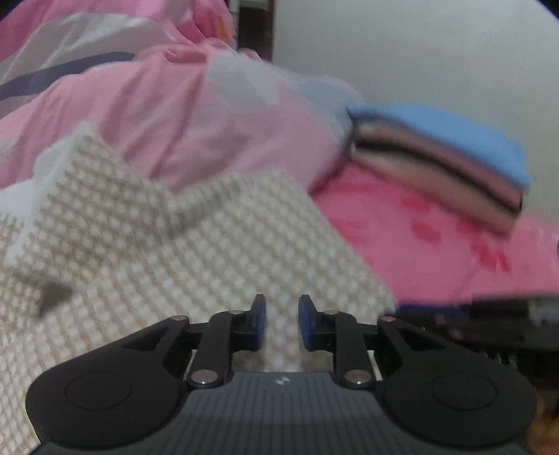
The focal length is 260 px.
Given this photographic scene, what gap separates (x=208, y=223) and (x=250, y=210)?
3.7cm

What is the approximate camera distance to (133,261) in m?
0.16

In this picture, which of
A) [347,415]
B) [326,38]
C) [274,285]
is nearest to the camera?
[347,415]

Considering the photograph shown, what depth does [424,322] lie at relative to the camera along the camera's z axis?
0.14m

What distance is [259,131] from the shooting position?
26.9 cm

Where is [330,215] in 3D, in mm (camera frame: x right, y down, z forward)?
(52, -24, 271)

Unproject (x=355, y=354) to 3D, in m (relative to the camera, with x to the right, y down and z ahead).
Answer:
(0.022, 0.034, 0.070)

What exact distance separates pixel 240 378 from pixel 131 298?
0.11m

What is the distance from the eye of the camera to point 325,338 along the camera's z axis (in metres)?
0.10

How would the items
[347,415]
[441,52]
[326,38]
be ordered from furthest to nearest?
[326,38] → [441,52] → [347,415]

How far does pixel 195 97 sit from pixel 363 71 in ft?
4.28

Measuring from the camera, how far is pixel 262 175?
24.6 cm

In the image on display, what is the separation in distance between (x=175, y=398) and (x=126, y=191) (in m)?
0.16

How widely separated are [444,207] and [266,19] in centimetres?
193.3

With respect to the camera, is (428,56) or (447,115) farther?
(428,56)

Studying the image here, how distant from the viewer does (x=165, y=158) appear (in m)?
0.21

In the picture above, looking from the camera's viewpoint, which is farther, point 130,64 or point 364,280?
point 130,64

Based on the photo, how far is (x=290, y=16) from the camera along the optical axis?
1.26 meters

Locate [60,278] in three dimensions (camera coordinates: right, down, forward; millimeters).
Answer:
(-157, 28, 134)

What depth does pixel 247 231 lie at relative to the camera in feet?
0.64

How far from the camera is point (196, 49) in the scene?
23.9 cm

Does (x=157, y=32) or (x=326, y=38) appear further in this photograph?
(x=326, y=38)

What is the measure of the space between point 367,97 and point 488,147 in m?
1.19
